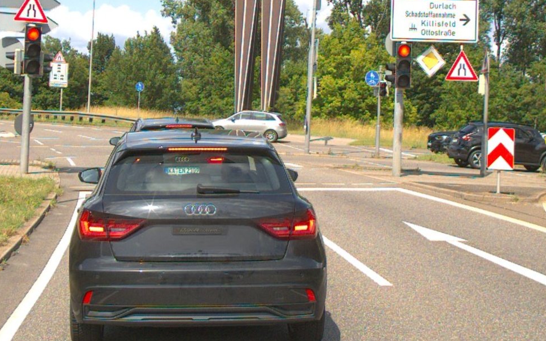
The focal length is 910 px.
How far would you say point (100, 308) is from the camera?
5593 millimetres

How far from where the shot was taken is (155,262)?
5.69 meters

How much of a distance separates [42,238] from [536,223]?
23.4 ft

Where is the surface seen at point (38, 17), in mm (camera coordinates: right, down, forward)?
(-5658, -3518, 21537)

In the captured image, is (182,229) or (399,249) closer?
(182,229)

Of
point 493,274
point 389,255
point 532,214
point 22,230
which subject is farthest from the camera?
point 532,214

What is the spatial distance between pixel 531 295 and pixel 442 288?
77 cm

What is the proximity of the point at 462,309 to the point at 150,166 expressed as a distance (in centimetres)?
300

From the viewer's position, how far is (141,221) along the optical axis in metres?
5.69

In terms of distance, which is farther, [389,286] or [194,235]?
[389,286]

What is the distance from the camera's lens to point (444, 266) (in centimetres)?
981

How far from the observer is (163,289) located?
5630 mm

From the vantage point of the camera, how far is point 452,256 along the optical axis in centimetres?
1046

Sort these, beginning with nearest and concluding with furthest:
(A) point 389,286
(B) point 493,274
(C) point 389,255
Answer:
1. (A) point 389,286
2. (B) point 493,274
3. (C) point 389,255

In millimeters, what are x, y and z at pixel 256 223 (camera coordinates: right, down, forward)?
(-107, 318, 5791)

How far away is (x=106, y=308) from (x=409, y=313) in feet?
9.08

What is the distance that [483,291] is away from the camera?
28.0ft

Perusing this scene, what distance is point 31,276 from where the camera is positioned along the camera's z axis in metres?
8.60

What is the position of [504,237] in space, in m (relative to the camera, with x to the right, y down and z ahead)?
(3.00, 0.82, 12.16)

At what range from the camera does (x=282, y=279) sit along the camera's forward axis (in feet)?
18.8

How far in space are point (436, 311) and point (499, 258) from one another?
122 inches

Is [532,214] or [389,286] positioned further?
[532,214]

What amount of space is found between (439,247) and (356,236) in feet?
3.61
